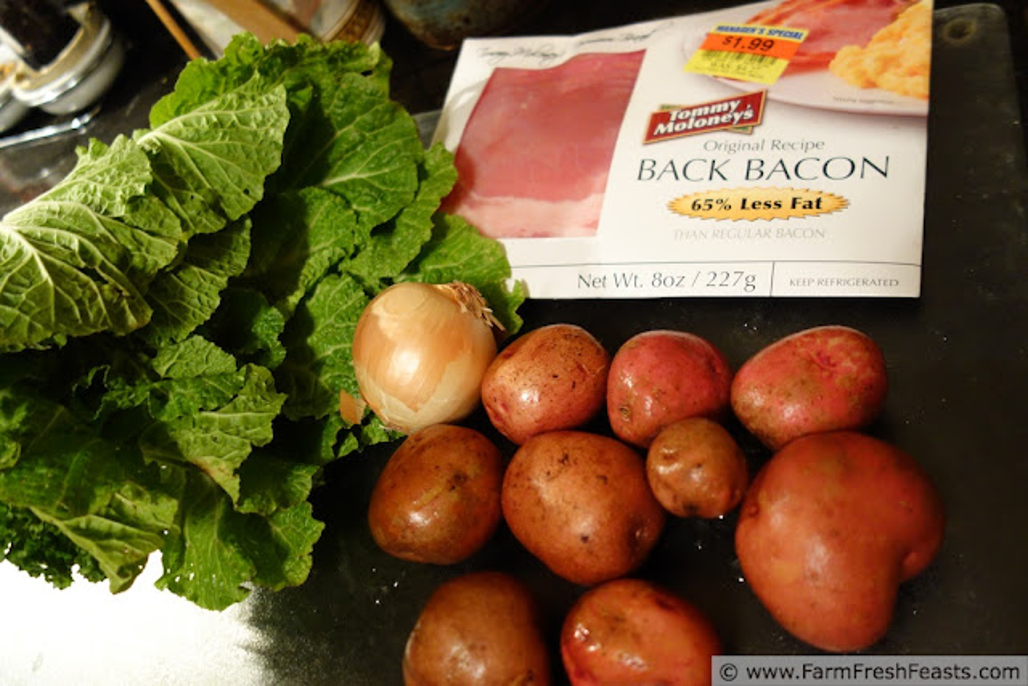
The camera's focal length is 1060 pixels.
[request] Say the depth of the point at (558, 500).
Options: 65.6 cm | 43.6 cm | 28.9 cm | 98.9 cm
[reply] 43.6 cm
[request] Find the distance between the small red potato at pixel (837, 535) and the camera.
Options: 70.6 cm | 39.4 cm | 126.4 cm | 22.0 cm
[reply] 39.4 cm
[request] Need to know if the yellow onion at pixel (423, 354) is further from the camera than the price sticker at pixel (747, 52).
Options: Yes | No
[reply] No
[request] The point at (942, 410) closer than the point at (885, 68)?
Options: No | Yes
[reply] Yes
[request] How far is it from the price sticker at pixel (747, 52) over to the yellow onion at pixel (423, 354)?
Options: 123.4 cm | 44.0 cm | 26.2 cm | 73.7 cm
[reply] 26.2 cm
